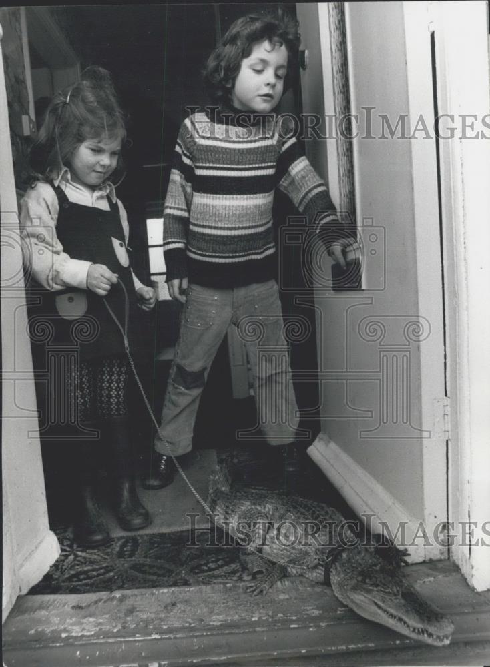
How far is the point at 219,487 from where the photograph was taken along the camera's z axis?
1780 millimetres

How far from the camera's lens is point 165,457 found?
5.66 feet

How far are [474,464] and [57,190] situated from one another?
1386 mm

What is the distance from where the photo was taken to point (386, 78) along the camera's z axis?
1.61 metres

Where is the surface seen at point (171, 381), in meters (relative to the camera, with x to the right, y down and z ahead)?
(-0.21, 0.14, 1.66)

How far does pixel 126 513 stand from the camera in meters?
1.78

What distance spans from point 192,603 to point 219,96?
1.39 m

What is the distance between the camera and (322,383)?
5.59 feet

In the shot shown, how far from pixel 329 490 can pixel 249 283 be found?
75cm

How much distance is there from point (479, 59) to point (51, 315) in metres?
1.34

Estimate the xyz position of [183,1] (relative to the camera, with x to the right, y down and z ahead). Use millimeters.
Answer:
(-164, -885, 1513)

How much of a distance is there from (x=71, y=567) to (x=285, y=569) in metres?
0.65

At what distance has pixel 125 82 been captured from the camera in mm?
1538

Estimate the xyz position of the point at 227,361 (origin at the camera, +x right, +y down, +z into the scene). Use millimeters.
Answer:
(-52, 81, 1657)

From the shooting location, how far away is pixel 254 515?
1.77m

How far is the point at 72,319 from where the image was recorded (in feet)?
5.33

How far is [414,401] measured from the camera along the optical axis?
163cm

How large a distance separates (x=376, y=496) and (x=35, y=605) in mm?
1067
